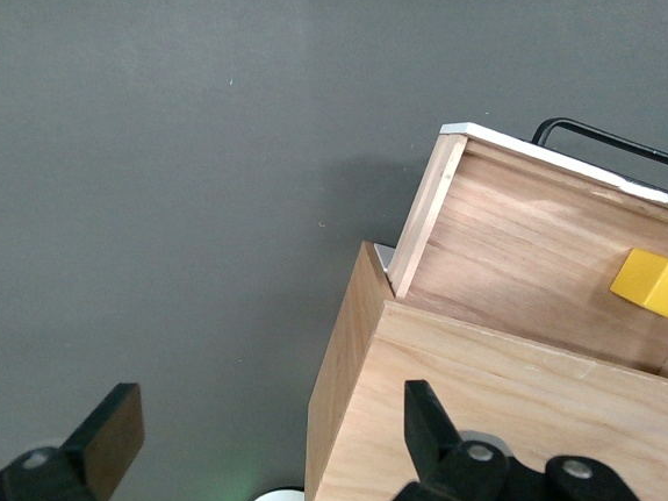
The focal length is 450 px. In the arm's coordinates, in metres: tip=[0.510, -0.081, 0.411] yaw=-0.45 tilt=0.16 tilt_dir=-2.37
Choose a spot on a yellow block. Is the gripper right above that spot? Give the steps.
Yellow block: pixel (641, 283)
Spot straight below the gripper: (312, 212)
Gap right in the image ≈ 0.313 m
Gap up in the image ≈ -0.042 m
Image right, in the arm's axes = (cos(yaw), sin(yaw)) = (cos(-0.45), sin(-0.45)) = (0.900, -0.435)
Image up, in the arm's axes = (-sin(yaw), cos(yaw)) = (0.435, 0.900)
Move = gap right * image right + gap up * image up = 0.313 * (0.900, -0.435) + (-0.042) * (0.435, 0.900) = (0.263, -0.174) m
New position = tip + move = (0.510, -0.081) + (0.263, -0.174) = (0.773, -0.255) m
Distance to move = sqrt(0.263^2 + (-0.174)^2) = 0.315 m
Lined up (within 0.02 m)? 0.315 >= 0.02, so no
